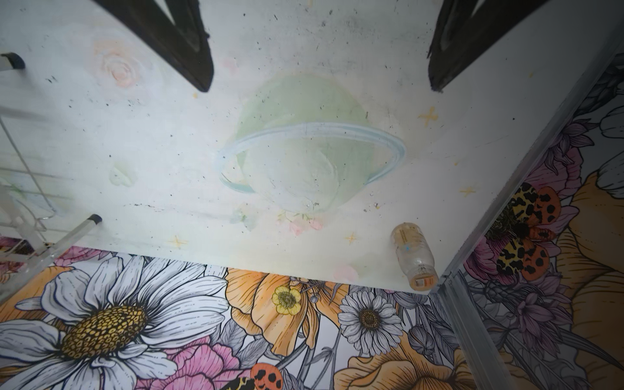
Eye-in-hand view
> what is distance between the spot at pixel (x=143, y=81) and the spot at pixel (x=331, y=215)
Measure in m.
0.302
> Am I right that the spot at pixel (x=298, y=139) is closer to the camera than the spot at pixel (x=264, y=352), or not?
Yes
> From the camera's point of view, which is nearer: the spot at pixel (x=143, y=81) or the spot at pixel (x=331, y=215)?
spot at pixel (x=143, y=81)
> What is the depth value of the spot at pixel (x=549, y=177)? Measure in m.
0.304
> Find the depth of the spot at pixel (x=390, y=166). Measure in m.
0.315
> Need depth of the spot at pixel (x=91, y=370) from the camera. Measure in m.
0.310
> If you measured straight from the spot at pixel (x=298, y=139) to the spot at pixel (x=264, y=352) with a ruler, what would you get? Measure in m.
0.322
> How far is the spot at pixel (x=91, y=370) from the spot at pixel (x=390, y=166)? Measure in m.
0.505
